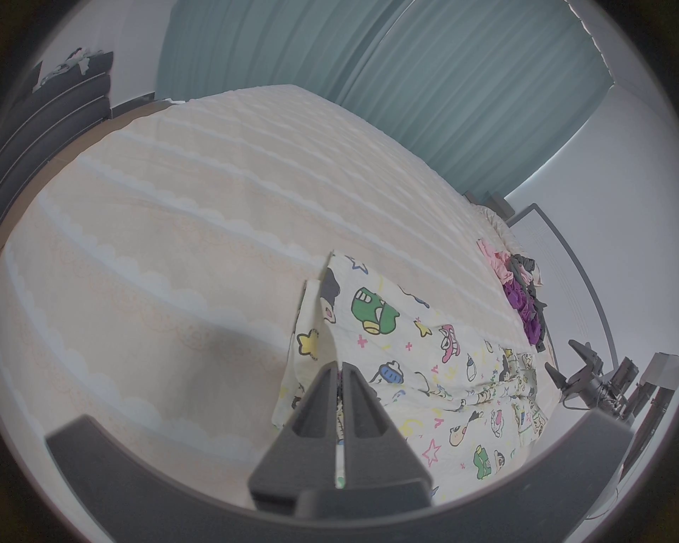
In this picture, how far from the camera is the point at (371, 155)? 45.4 centimeters
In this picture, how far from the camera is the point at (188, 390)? 7.6 centimeters
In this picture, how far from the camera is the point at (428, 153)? 122.6 centimeters
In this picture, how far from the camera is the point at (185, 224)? 12.5 centimeters
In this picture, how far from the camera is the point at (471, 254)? 45.6 centimeters
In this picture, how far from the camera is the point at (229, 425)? 7.7 centimeters
